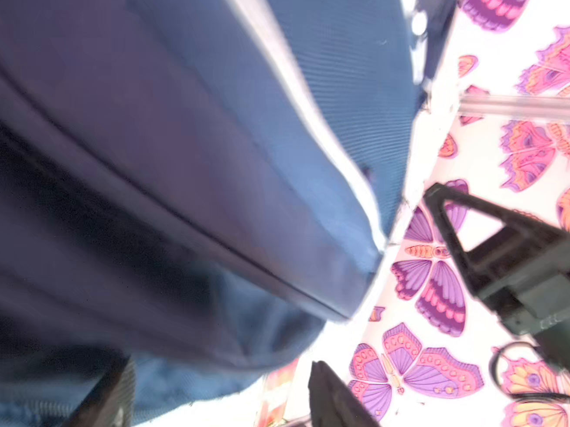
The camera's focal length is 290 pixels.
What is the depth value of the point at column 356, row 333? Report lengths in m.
roughly 0.663 m

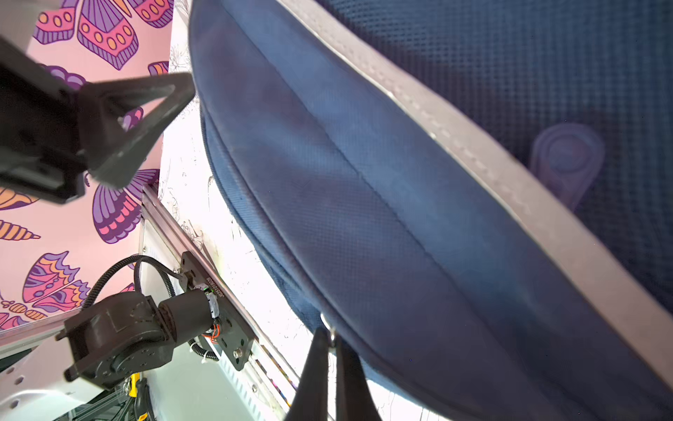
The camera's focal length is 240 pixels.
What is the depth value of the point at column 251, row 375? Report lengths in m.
roughly 0.335 m

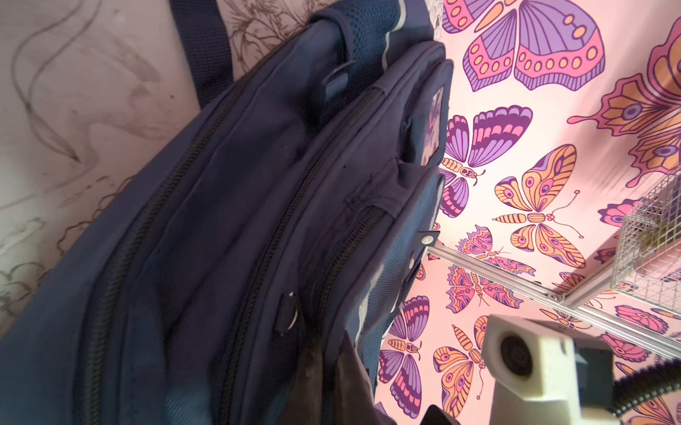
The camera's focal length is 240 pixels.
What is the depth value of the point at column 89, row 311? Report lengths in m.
roughly 0.070 m

